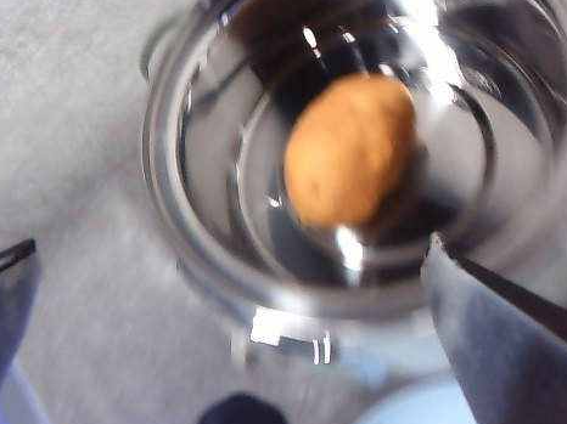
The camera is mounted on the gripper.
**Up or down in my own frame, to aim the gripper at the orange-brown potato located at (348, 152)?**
down

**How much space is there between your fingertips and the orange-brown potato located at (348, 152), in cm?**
17 cm

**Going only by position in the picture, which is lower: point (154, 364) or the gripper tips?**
point (154, 364)

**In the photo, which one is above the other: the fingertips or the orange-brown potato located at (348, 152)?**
the orange-brown potato located at (348, 152)

